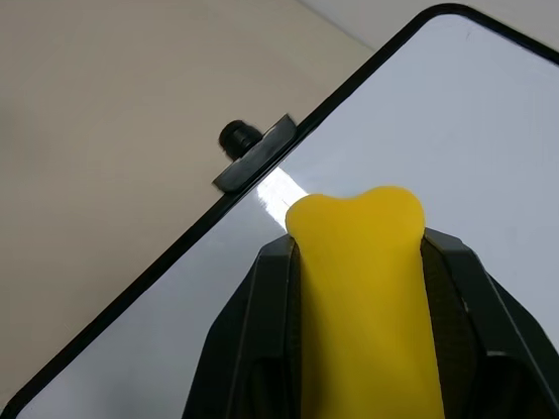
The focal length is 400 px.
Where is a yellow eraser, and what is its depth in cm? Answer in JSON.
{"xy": [370, 379], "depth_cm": 8.2}
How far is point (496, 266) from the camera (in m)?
0.109
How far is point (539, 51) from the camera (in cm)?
13.0
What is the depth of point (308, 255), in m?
0.094
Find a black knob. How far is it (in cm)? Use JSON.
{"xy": [238, 136], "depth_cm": 12.9}
